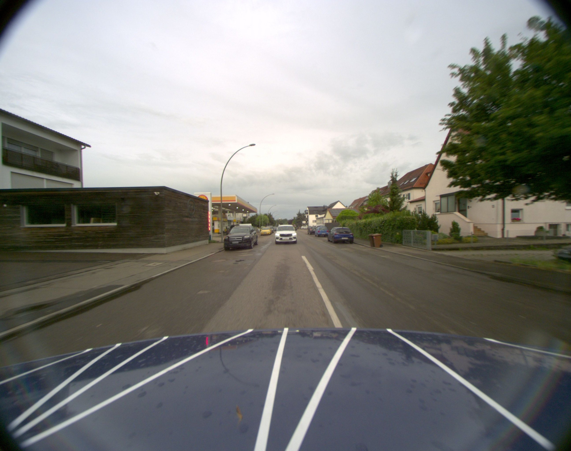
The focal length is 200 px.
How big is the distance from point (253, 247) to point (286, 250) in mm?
2639

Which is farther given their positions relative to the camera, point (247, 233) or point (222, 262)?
point (247, 233)

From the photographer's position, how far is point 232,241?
43.8 feet

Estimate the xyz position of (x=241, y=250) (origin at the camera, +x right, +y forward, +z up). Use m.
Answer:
(-3.26, 14.44, -1.64)

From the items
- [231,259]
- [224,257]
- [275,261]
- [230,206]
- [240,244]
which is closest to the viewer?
[275,261]

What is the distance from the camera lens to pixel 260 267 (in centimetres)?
832

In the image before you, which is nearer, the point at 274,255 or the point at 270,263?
the point at 270,263

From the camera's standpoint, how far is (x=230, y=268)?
8.36m

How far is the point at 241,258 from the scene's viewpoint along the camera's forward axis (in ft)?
35.6

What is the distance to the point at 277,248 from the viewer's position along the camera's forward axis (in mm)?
14989

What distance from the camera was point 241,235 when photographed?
14027 millimetres

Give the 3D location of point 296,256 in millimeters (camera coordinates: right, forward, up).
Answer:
(490, 10320, -1478)

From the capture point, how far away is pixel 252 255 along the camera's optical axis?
11475mm

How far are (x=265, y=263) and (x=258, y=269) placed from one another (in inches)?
41.8

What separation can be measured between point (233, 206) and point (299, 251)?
25682 mm

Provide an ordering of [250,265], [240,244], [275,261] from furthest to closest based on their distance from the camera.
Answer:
[240,244] → [275,261] → [250,265]

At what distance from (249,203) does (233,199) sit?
10503 millimetres

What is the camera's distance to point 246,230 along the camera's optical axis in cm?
1609

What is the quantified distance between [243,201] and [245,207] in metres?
6.42

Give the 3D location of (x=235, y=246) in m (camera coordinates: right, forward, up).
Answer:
(-3.43, 13.37, -1.23)

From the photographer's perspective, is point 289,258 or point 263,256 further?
point 263,256

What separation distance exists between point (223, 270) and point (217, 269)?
459mm

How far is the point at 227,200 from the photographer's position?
27876 mm
